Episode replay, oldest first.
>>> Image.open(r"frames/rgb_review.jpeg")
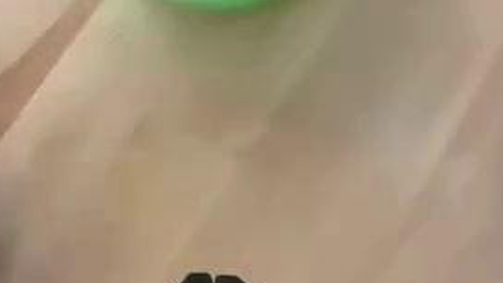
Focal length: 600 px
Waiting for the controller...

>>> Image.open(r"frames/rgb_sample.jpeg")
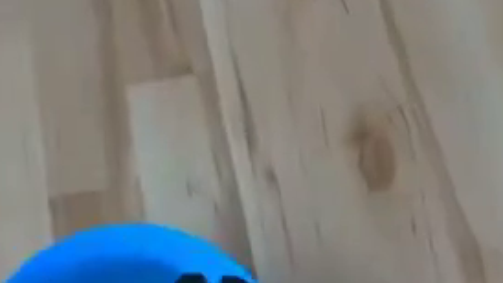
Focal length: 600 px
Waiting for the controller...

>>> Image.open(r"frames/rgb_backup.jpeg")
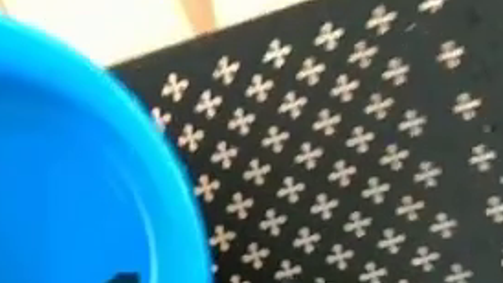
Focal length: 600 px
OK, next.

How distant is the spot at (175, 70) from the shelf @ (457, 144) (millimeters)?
The distance is about 89 mm.

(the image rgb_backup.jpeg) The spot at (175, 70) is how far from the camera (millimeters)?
187 mm.

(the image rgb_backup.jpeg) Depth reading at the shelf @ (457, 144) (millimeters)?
191 mm.

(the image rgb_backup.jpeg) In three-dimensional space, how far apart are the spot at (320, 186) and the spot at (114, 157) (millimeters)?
Somewhere around 63 mm.

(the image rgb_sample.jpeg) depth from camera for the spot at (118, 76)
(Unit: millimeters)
I'd estimate 293 mm.

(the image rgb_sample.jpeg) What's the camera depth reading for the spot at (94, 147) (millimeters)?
Roughly 278 mm from the viewpoint.

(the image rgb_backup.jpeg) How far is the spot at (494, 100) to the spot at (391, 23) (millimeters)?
39 mm

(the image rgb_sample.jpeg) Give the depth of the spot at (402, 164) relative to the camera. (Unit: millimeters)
It's 287 mm away.

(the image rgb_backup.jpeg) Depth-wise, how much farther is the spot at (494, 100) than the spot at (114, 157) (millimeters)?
My estimate is 28 mm.

